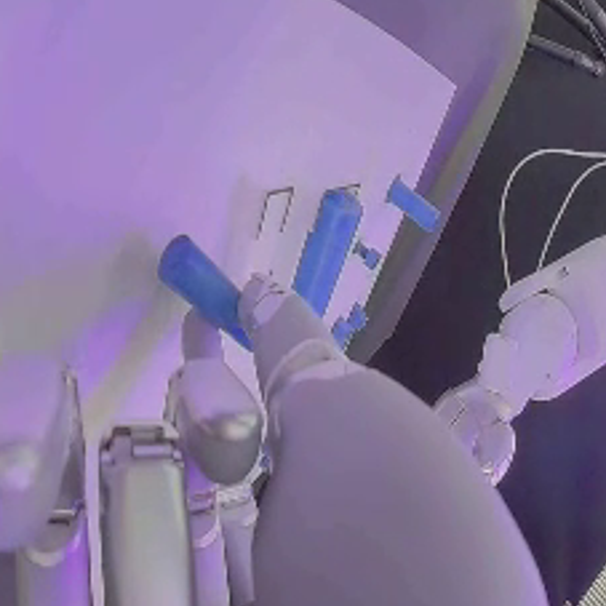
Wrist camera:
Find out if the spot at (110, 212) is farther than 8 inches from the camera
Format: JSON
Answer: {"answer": false}
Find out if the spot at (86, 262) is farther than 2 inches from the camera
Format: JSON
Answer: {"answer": true}
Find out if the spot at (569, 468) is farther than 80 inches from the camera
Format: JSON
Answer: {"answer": false}
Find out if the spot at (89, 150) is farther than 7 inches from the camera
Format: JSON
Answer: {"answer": false}
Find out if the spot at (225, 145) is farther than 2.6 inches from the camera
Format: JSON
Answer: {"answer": true}
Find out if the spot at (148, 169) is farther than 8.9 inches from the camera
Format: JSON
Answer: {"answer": false}
